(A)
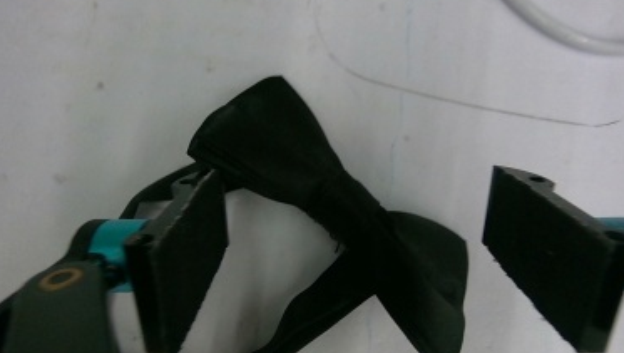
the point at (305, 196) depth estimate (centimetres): 10.6
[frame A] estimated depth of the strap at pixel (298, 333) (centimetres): 11.4
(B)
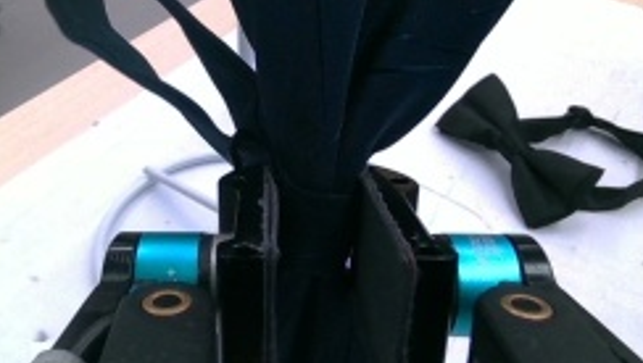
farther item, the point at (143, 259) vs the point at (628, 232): point at (628, 232)
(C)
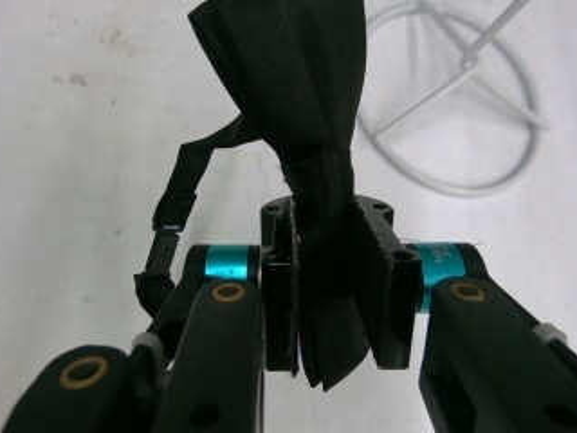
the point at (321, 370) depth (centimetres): 9.4
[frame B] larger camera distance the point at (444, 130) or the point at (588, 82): point at (588, 82)
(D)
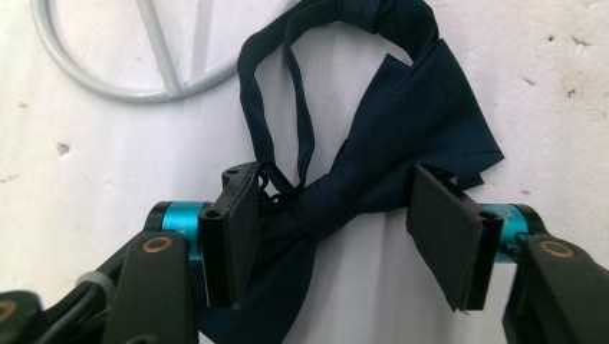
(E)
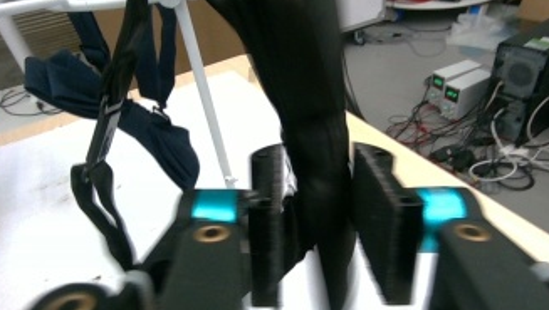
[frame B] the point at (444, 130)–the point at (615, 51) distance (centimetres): 19.6
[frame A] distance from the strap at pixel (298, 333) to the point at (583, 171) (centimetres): 12.8
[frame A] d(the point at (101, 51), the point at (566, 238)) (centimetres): 14.0
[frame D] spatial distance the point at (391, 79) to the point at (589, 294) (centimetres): 7.0
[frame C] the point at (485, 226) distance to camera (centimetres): 23.3
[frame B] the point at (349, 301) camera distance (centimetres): 9.8
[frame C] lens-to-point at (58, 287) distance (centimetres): 17.2
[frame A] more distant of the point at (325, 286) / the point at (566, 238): point at (325, 286)
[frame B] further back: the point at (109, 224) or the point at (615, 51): point at (615, 51)
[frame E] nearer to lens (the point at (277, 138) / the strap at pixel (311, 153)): strap at pixel (311, 153)
